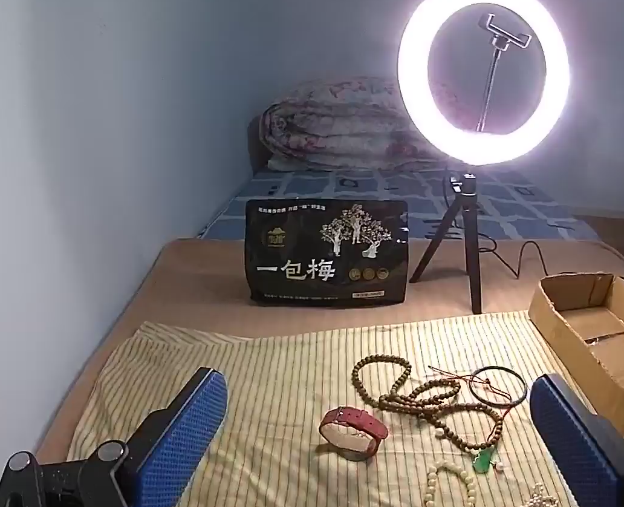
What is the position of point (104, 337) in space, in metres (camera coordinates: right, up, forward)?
(-0.321, -0.120, 0.494)

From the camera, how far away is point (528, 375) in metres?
0.370

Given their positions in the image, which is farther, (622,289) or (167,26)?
(167,26)

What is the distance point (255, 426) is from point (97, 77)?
0.508 m

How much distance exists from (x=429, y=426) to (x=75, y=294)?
46.8cm

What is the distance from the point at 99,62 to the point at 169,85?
0.241 meters

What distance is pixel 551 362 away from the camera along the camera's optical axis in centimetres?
38.2

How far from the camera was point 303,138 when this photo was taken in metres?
1.218

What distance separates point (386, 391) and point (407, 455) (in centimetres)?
8.9

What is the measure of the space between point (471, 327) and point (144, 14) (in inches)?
29.25

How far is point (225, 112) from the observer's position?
99.9 centimetres

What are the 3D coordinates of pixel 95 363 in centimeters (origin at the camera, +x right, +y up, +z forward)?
(-29.8, -14.1, 42.7)

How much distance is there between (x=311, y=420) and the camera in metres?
0.353

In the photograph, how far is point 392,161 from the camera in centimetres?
123.8

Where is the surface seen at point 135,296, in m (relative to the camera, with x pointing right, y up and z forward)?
(-0.308, -0.069, 0.589)

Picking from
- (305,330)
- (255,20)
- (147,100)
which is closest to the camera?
(305,330)

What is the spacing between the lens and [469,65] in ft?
4.761

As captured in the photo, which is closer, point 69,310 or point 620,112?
point 69,310

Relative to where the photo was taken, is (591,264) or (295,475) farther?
(591,264)

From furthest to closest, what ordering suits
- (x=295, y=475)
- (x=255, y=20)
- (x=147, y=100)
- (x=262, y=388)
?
(x=255, y=20) > (x=147, y=100) > (x=262, y=388) > (x=295, y=475)

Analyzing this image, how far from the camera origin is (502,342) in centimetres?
42.9

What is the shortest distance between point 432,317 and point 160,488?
0.477m

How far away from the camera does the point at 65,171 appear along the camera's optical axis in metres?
0.402
